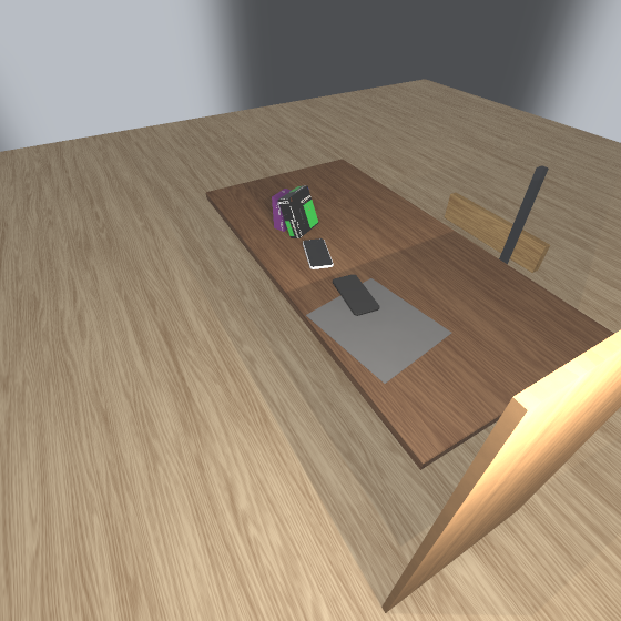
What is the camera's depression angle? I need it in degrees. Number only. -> 44
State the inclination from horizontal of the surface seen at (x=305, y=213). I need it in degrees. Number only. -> 70
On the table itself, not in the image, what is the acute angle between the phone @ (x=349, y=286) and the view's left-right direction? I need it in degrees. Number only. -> 69
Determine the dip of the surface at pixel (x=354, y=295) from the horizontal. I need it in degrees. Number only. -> 0
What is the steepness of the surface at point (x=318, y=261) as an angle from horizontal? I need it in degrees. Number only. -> 2
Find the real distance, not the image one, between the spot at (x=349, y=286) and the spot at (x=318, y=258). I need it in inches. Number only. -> 5.9
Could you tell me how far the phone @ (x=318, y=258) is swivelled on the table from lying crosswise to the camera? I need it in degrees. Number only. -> 79
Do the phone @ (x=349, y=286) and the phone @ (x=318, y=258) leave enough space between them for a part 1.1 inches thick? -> Yes
